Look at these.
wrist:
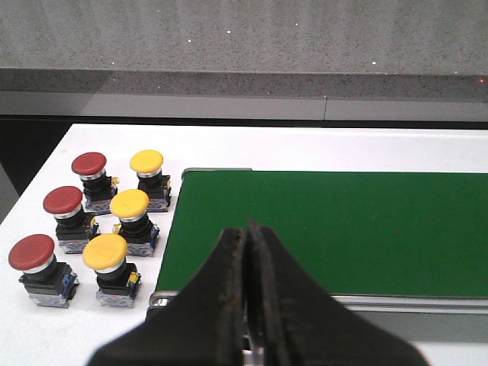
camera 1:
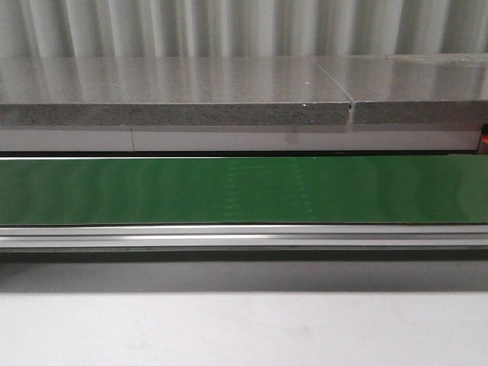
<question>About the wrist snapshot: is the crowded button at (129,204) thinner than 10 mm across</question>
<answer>no</answer>
